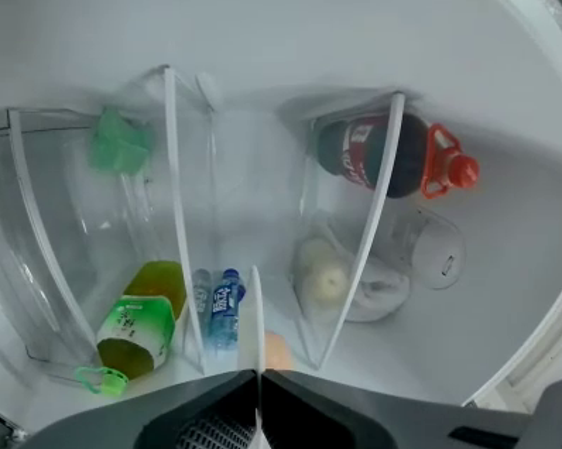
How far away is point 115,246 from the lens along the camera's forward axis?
1.408ft

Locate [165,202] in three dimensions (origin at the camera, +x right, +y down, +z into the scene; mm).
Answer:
(-247, -55, 430)

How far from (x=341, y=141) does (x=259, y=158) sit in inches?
7.50

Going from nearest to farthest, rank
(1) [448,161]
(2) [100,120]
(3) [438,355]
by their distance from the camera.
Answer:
(1) [448,161], (2) [100,120], (3) [438,355]

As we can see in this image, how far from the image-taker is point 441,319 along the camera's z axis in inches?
12.23

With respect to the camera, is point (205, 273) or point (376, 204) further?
point (205, 273)

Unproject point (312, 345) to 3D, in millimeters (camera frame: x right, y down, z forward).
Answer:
(65, 227, 362)

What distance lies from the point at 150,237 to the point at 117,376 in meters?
0.323

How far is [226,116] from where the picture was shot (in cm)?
39.9

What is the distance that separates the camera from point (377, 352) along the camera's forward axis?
36.0cm

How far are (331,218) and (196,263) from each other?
349 millimetres

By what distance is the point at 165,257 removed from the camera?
0.468m

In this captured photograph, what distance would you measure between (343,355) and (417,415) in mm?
371

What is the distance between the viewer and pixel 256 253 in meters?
0.526

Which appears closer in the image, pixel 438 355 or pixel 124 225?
pixel 438 355

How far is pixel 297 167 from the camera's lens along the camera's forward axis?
1.533ft

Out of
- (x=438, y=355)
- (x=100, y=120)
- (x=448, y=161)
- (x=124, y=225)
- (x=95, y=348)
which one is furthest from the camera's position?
(x=124, y=225)

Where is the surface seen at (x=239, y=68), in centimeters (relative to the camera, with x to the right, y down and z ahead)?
(-3.3, -13.9, 17.2)

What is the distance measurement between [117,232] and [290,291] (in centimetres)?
44.4

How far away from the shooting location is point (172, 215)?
1.452 ft

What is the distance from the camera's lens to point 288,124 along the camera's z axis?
1.412 ft

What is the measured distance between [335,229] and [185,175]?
1.172 feet

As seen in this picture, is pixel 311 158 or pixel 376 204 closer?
pixel 376 204
